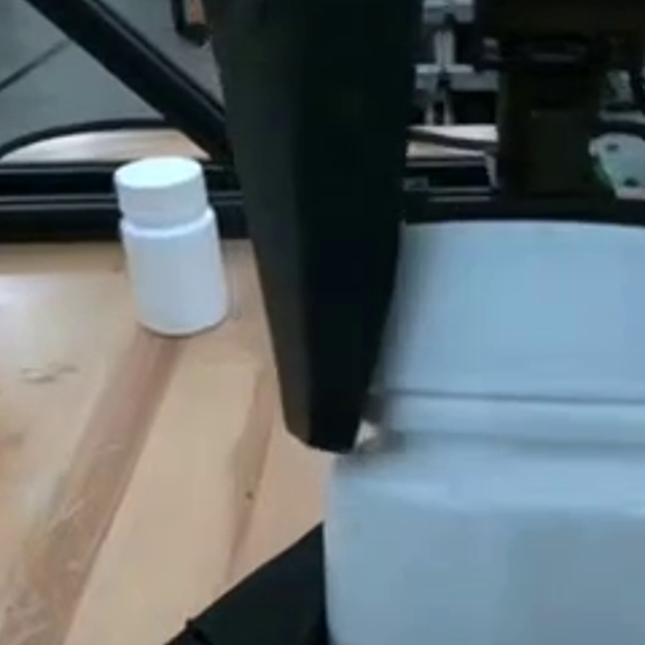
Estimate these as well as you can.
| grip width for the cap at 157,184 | 0.03 meters. |
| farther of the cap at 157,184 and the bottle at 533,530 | The cap. |
